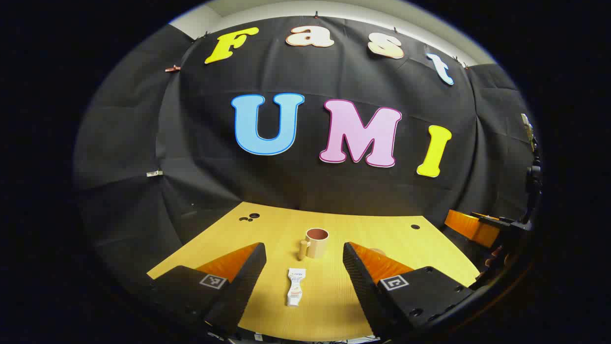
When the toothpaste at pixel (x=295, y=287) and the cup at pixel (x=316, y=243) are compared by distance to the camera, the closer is the toothpaste.
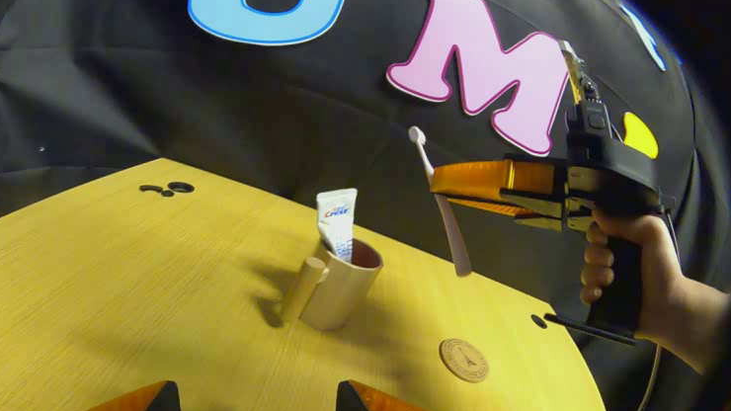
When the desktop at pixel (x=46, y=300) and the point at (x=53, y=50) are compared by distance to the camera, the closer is the desktop at pixel (x=46, y=300).
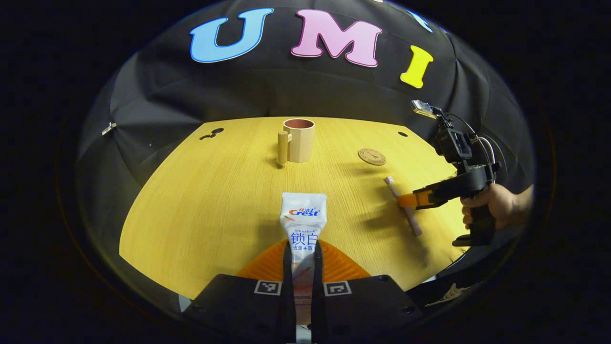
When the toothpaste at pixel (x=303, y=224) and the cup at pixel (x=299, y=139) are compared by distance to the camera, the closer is the toothpaste.
